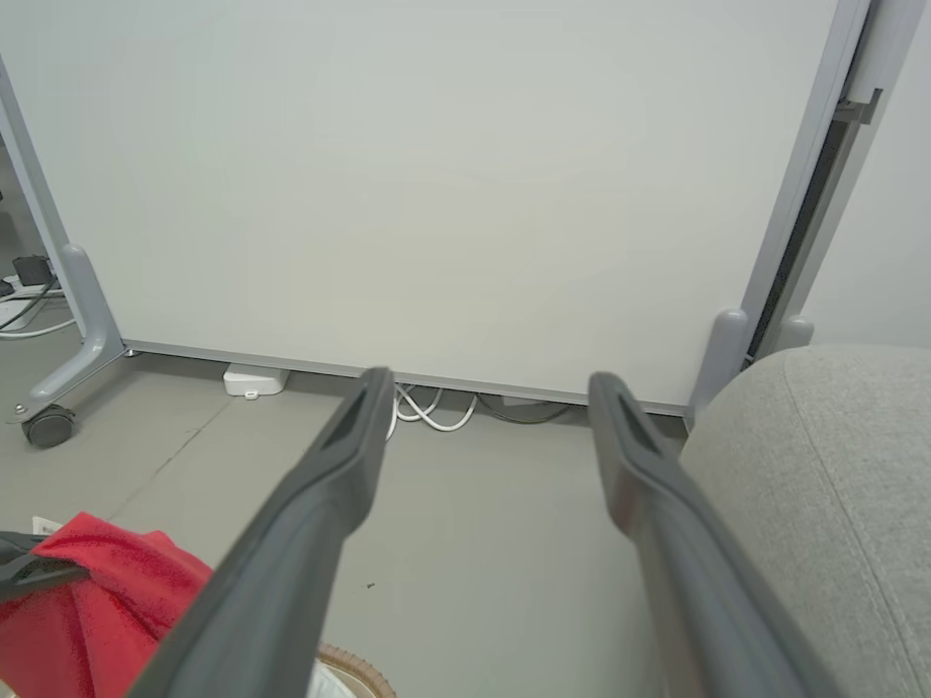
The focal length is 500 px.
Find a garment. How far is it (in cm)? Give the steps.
Pixel: (65, 642)
Endpoints: (18, 696), (136, 534)
Apparent size = sqrt((136 - 18)**2 + (696 - 534)**2) = 200 px
Physical size ~ 8.3 cm
Distance = focal length * physical size / apparent size = 500 * 8.3 / 200 = 20.8 cm
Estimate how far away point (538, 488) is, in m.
0.686
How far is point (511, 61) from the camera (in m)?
0.514
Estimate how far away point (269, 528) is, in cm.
7.0
